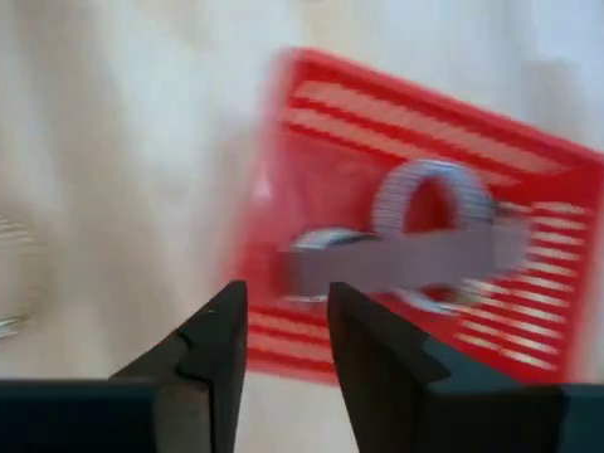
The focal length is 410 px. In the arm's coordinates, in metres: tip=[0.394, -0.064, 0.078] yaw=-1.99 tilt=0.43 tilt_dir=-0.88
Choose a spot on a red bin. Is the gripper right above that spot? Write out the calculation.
Red bin: pixel (351, 113)
Where the gripper would land: (232, 270)
Gap right in the picture ≈ 0.046 m
Gap up in the picture ≈ 0.069 m
Picture right, in the arm's axes = (cos(yaw), sin(yaw)) = (cos(-1.99), sin(-1.99)) = (-0.407, -0.913)
Picture up, in the arm's axes = (-sin(yaw), cos(yaw)) = (0.913, -0.407)
Move = gap right · picture right + gap up · picture up = 0.046 · (-0.407, -0.913) + 0.069 · (0.913, -0.407) = (0.044, -0.070) m
Target = tip + move = (0.394, -0.064) + (0.044, -0.070) = (0.438, -0.134) m
Distance to move = √(0.044² + (-0.070)²) = 0.083 m
Lined up (within 0.02 m)? 0.083 ≥ 0.02, so no
